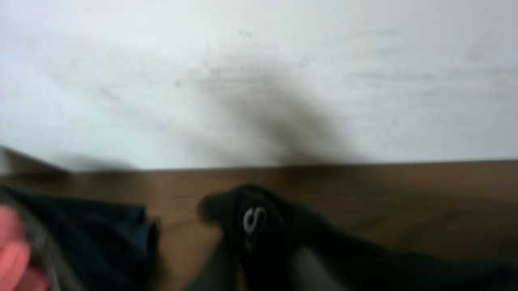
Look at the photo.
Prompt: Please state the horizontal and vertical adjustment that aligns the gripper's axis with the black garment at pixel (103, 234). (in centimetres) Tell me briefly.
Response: Shift 15.8 cm to the left and 12.3 cm down.

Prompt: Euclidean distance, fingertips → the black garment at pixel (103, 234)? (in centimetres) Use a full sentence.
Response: The black garment at pixel (103, 234) lies roughly 23.6 cm from the fingertips.

